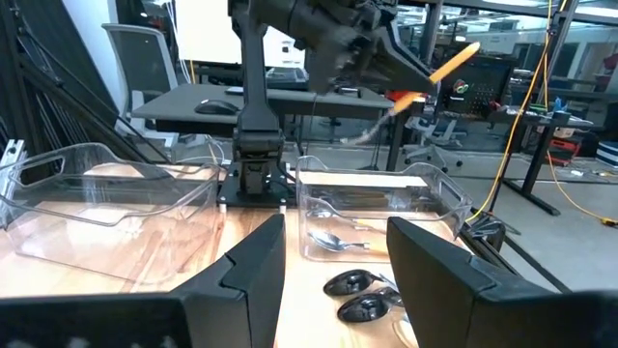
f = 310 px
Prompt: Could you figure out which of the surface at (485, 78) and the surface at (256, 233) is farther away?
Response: The surface at (485, 78)

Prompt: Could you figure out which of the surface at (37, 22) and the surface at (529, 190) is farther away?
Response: The surface at (529, 190)

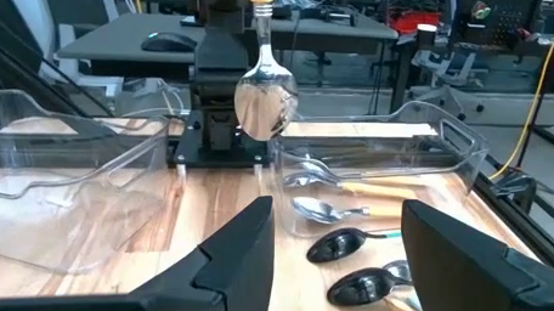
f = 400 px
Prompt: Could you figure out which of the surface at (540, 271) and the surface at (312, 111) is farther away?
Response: The surface at (312, 111)

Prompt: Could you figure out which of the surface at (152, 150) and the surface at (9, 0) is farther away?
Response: The surface at (9, 0)

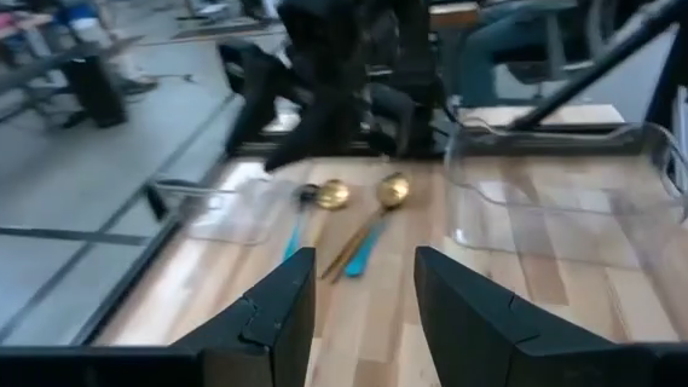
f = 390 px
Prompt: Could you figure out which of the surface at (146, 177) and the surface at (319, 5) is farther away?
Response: The surface at (146, 177)

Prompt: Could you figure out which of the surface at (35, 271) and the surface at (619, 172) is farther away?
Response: The surface at (35, 271)

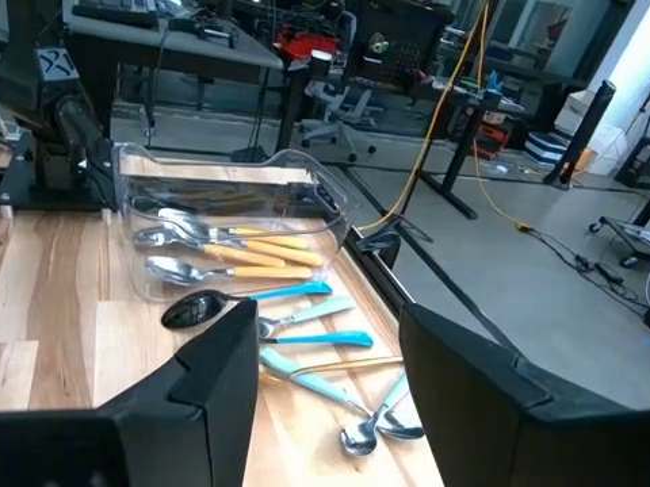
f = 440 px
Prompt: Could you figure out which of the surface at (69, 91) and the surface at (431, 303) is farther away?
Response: The surface at (431, 303)

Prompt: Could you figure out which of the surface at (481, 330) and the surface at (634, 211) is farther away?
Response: The surface at (634, 211)

